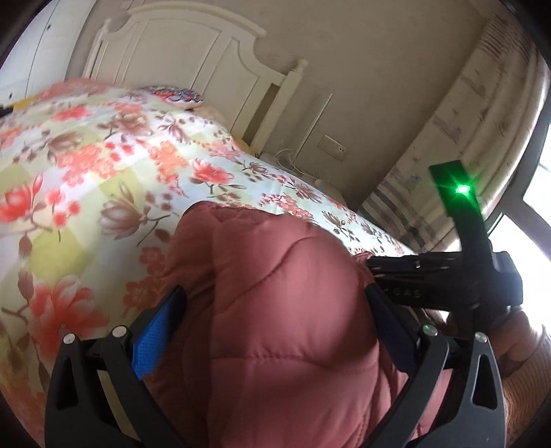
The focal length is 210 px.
**Question:** In this image, is point (255,82) over 690 mm away from the camera? (Y/N)
**Answer:** Y.

**Question:** In this image, is point (307,88) over 2000 mm away from the camera? (Y/N)
**Answer:** N.

**Question:** In this image, is point (249,88) over 630 mm away from the camera? (Y/N)
**Answer:** Y.

**Question:** In this image, is point (232,166) over 200 mm away from the camera? (Y/N)
**Answer:** Y.

**Question:** In this image, is point (158,227) over 300 mm away from the camera? (Y/N)
**Answer:** N.

